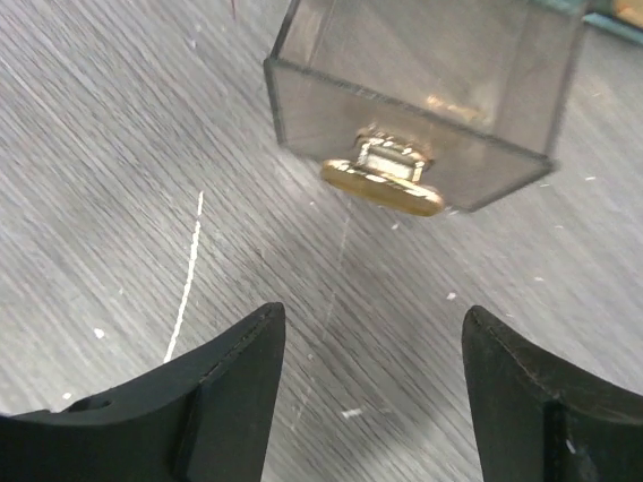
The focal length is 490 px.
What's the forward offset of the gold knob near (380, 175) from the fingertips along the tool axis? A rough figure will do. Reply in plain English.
Along the tool axis, the gold knob near (380, 175) sits beyond the tool tip by 0.03 m.
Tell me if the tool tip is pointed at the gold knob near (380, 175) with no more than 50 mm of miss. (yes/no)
yes
